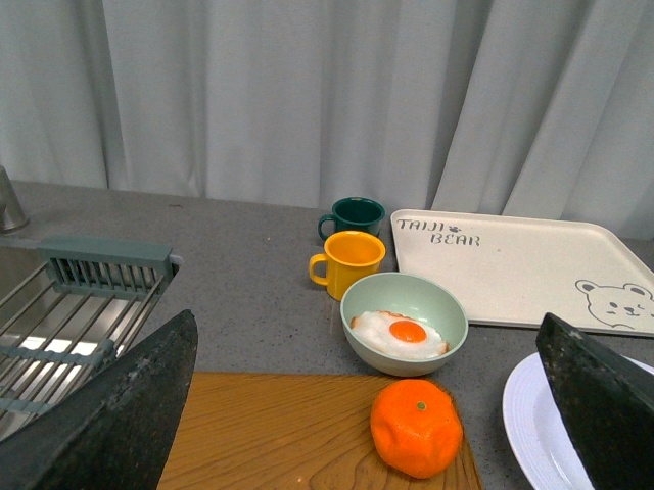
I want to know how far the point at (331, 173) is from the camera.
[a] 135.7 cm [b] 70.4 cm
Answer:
b
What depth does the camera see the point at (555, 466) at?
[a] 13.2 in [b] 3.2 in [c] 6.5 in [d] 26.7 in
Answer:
a
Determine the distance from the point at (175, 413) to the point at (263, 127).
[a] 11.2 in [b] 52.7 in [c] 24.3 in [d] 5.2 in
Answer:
c
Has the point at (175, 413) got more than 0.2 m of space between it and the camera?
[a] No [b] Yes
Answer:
a
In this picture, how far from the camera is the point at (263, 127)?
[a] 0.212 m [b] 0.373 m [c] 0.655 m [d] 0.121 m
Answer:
c
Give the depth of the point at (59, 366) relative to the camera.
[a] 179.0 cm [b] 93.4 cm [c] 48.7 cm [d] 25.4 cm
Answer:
c
